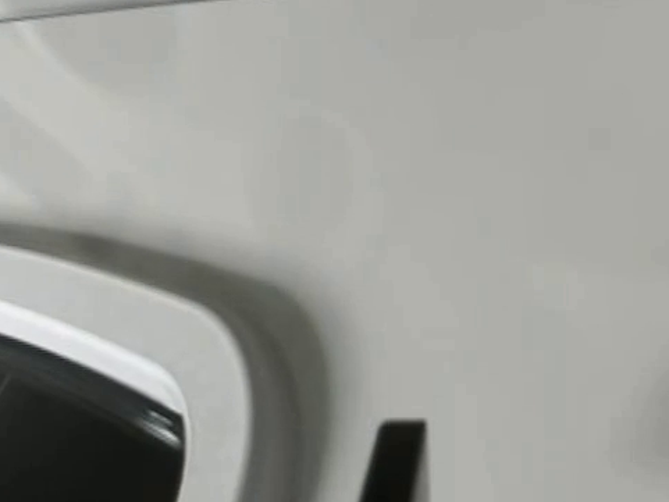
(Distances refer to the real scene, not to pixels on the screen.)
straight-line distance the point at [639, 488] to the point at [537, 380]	0.035 m
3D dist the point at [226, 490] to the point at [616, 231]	0.100 m
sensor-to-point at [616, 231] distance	0.211 m
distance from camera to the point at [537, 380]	0.203 m
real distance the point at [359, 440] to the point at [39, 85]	0.271 m
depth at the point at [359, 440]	0.223 m
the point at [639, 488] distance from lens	0.175 m
